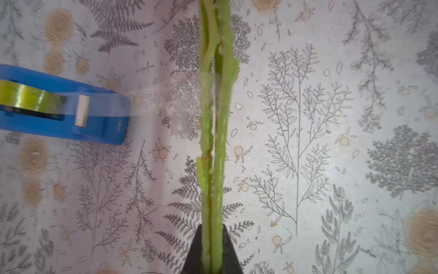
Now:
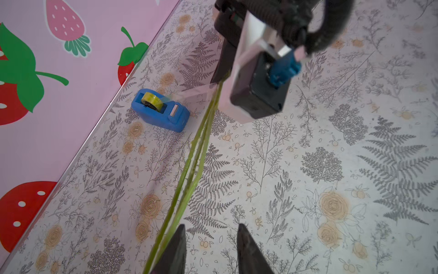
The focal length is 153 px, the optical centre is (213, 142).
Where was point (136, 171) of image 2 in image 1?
[63, 234]
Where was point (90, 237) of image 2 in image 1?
out of view
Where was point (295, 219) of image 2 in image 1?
[363, 269]
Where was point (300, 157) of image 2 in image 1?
[363, 153]
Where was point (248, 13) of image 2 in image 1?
moved
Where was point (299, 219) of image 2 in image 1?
[371, 268]
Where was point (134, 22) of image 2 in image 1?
out of view
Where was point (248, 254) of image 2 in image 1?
on the gripper
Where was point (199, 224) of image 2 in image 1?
out of view
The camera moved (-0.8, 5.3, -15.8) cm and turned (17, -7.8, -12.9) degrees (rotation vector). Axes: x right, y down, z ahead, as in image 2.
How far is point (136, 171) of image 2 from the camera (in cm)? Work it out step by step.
Same point in image 1: (63, 234)
Lens distortion: small, but non-square pixels can throw off triangulation
Depth ≈ 32.7 cm
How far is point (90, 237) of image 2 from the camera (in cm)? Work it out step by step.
Same point in image 1: out of view, so can't triangulate
Depth ≈ 30.1 cm
